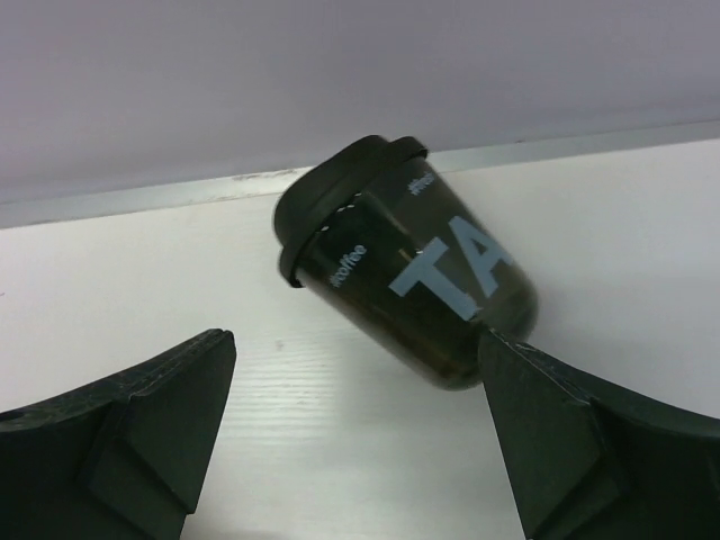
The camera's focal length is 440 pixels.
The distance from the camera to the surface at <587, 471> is 3.3 inches.
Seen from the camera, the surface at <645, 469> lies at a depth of 2.6 inches.
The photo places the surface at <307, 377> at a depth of 9.7 inches.
